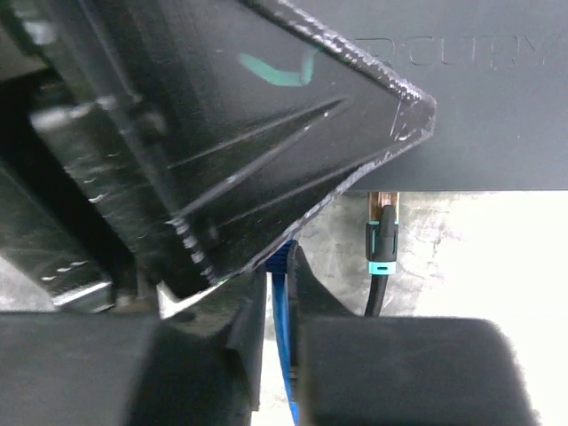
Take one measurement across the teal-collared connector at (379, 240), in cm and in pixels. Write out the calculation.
Actual size ≈ 1.2 cm
Opposite edges: (366, 240), (397, 240)
Apparent size = 397 - 366 = 31 px
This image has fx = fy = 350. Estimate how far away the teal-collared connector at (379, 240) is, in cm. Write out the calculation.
Depth = focal length * actual size / apparent size = 350 * 1.2 / 31 = 13.5 cm
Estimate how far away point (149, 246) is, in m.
0.068
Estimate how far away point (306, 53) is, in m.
0.073
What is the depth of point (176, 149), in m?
0.070
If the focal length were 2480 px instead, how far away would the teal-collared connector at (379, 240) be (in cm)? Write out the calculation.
Depth = focal length * actual size / apparent size = 2480 * 1.2 / 31 = 96.0 cm
